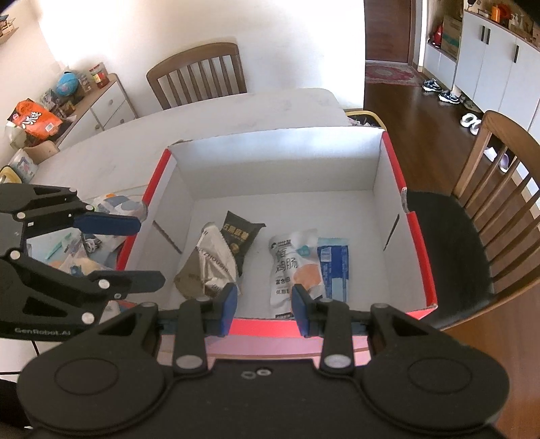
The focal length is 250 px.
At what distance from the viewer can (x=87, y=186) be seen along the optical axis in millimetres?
495

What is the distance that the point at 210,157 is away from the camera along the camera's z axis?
31.5 centimetres

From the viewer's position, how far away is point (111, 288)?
4.97 inches

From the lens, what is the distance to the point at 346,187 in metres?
0.34

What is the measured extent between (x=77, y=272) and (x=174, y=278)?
170mm

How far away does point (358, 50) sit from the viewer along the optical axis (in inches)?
36.56

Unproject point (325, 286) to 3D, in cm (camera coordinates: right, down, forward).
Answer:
(6.6, 6.1, 26.1)

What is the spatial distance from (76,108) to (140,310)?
1.39 metres

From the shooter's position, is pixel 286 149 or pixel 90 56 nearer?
pixel 286 149

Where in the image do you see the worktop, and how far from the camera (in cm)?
(236,111), 52.1 cm

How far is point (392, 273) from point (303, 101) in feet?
1.38

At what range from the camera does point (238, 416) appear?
3.9 cm

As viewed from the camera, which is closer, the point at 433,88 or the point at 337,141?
the point at 337,141

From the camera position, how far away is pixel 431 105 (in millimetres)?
1680

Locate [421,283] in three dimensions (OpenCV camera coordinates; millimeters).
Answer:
(122, 42, 165)

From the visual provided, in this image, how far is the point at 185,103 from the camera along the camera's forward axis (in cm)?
113.3

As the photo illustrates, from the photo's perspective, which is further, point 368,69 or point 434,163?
point 368,69

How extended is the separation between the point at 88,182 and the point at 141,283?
0.52m

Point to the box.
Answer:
(419, 243)
